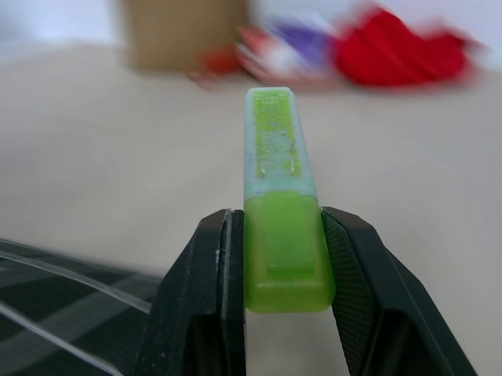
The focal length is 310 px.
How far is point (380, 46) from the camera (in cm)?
40.6
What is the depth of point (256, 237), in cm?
8.3
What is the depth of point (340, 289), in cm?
7.3
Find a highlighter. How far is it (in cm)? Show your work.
Position in the image: (281, 196)
Edge pixels: (244, 200), (317, 200)
Size in the image = 317 − 244 = 73 px
True size ≈ 2.2 cm
Distance = focal length × true size / size in the image = 310 × 2.2 / 73 = 9.3 cm
